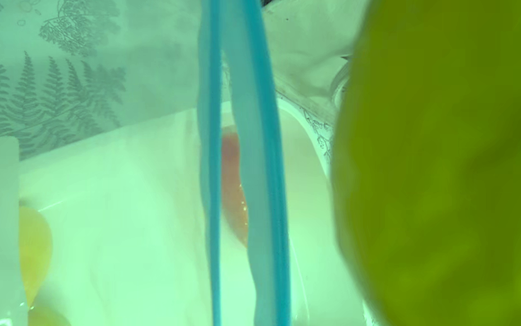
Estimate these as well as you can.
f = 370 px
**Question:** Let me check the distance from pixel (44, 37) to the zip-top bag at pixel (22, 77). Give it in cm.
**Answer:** 3.8

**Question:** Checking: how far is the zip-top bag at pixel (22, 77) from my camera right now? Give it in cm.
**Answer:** 26.8

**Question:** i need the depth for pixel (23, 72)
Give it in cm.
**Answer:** 27.0

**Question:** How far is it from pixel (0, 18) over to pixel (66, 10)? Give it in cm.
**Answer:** 5.2

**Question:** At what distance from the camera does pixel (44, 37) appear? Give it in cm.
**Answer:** 28.4

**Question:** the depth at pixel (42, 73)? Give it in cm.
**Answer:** 27.8

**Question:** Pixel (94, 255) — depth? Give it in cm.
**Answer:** 27.3

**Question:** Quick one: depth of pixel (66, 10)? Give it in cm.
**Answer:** 29.8

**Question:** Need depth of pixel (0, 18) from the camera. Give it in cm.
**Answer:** 26.3

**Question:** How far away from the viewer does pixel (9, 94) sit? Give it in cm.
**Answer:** 26.1

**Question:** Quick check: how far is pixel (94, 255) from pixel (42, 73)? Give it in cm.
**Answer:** 14.0

